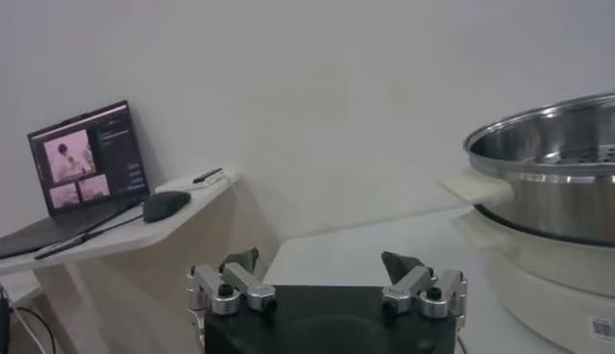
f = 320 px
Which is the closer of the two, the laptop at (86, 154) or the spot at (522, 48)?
The spot at (522, 48)
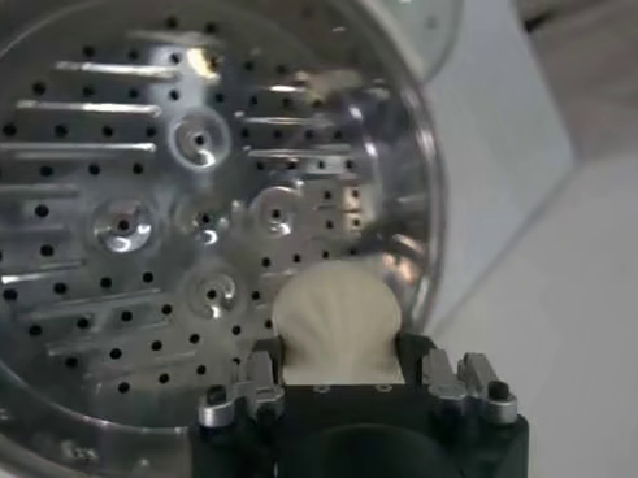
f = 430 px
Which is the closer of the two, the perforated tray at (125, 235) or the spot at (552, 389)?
The perforated tray at (125, 235)
